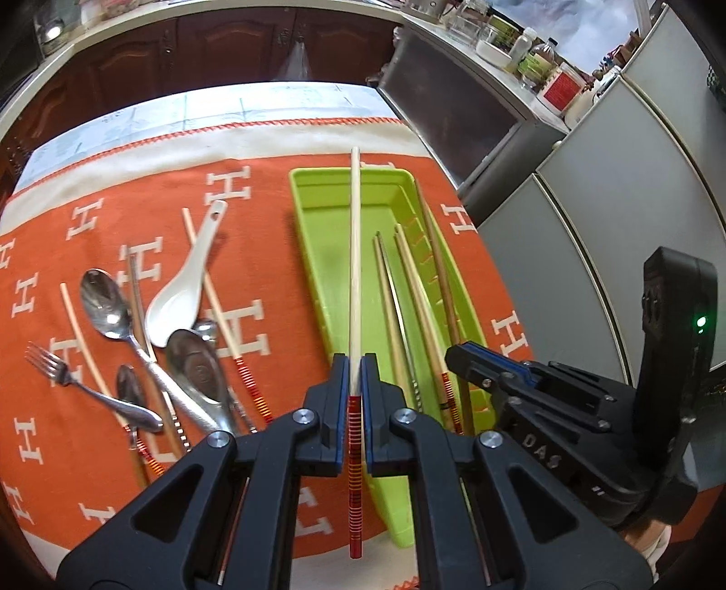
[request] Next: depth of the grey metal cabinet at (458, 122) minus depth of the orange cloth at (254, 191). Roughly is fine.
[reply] 0.37 meters
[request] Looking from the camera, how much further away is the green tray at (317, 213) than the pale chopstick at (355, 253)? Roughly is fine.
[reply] 0.11 meters
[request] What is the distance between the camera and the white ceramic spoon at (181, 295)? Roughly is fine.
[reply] 0.19 meters
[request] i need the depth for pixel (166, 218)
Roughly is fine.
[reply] 0.21 meters
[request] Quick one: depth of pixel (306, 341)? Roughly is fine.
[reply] 0.21 meters
